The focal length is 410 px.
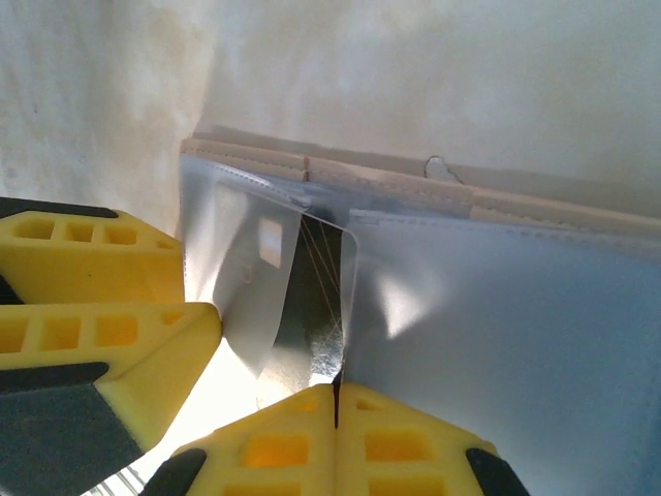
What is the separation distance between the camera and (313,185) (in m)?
0.107

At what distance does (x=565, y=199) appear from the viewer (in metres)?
0.072

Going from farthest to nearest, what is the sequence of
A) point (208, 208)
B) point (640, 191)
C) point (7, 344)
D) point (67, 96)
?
point (67, 96)
point (208, 208)
point (7, 344)
point (640, 191)

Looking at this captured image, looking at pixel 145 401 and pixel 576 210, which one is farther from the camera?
pixel 145 401

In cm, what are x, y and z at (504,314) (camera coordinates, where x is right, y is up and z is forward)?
(3.4, -1.2, 7.9)

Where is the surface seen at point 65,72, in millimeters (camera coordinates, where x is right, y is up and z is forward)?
(-122, 83, 185)

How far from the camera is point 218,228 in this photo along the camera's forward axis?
0.136 m

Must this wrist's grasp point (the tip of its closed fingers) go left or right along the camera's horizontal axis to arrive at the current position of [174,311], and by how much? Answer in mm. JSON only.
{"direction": "left", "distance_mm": 46}

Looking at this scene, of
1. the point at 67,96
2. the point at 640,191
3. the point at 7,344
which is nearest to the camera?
the point at 640,191

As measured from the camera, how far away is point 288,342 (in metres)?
0.124

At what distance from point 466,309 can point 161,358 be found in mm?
76

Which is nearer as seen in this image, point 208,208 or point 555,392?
point 555,392

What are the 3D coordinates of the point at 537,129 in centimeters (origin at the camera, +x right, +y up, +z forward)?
(3.7, 2.2, 7.2)

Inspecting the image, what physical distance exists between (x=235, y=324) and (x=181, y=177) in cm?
5.5

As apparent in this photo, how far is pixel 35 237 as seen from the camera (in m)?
0.129

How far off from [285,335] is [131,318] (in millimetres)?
43

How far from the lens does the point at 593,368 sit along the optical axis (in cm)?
7.1

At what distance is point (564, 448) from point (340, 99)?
8.8cm

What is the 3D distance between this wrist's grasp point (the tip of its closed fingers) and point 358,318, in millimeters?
23

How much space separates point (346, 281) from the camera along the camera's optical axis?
10.6 centimetres

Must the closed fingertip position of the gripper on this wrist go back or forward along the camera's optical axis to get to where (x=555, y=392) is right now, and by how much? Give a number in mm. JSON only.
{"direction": "back", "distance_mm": 17}

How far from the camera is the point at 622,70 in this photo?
0.208ft

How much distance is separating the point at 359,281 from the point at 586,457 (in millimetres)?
58

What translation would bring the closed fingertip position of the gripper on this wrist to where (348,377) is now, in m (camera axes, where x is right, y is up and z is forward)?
(0.004, 0.001, 0.018)

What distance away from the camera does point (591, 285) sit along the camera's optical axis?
0.069 meters

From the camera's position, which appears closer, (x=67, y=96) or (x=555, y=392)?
(x=555, y=392)
